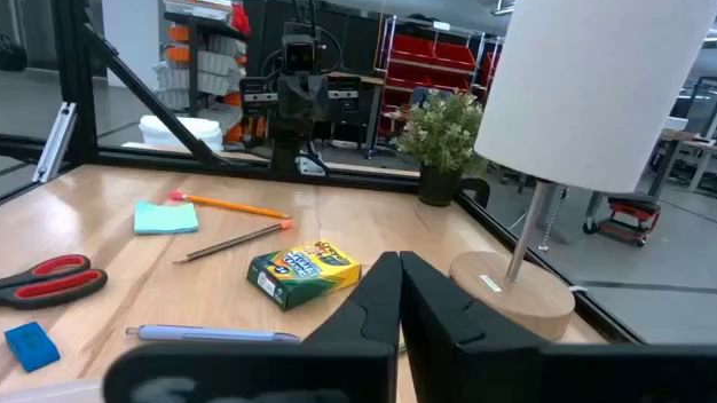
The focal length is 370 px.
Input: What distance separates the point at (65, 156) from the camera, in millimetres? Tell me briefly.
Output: Close to 645 mm.
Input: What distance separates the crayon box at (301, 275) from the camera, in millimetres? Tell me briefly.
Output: Close to 387 mm.
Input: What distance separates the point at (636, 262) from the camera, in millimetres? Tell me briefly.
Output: Close to 2759 mm.
